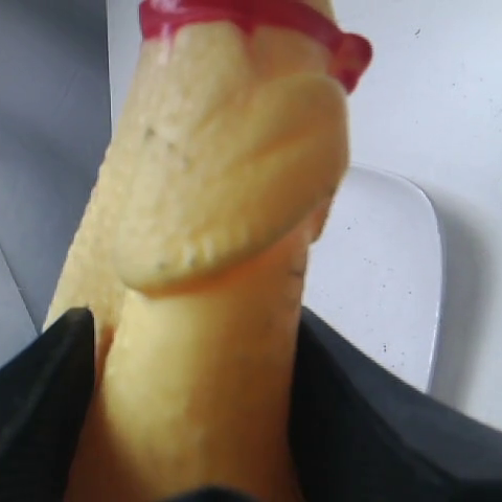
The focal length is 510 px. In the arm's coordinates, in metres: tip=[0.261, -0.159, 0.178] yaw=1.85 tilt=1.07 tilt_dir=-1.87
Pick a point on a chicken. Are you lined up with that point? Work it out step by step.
Chicken: pixel (217, 209)
Where the gripper would land if lowered straight down: right of the picture
Offset right in the picture ≈ 0.033 m (as if seen from straight overhead; perspective puts the point's pixel left of the landing spot)
Offset up in the picture ≈ 0.030 m
Picture right, in the arm's axes = (cos(yaw), sin(yaw)) = (cos(1.85), sin(1.85)) = (-0.276, 0.961)
Picture up, in the arm's axes = (-sin(yaw), cos(yaw)) = (-0.961, -0.276)
Move = offset right × picture right + offset up × picture up = 0.033 × (-0.276, 0.961) + 0.030 × (-0.961, -0.276) = (-0.038, 0.023) m
New position = tip + move = (0.261, -0.159) + (-0.038, 0.023) = (0.223, -0.136) m
Length of the move = √((-0.038)² + 0.023²) = 0.044 m
Lined up (within 0.02 m)? 0.044 ≥ 0.02, so no
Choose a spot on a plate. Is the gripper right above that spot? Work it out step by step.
Plate: pixel (384, 272)
Where the gripper would land if lowered straight down: right of the picture
Offset right in the picture ≈ -0.088 m
Offset up in the picture ≈ 0.031 m
Picture right, in the arm's axes = (cos(yaw), sin(yaw)) = (cos(1.85), sin(1.85)) = (-0.276, 0.961)
Picture up, in the arm's axes = (-sin(yaw), cos(yaw)) = (-0.961, -0.276)
Move = offset right × picture right + offset up × picture up = -0.088 × (-0.276, 0.961) + 0.031 × (-0.961, -0.276) = (-0.006, -0.093) m
New position = tip + move = (0.261, -0.159) + (-0.006, -0.093) = (0.255, -0.252) m
Length of the move = √((-0.006)² + (-0.093)²) = 0.093 m
Lined up (within 0.02 m)? 0.093 ≥ 0.02, so no
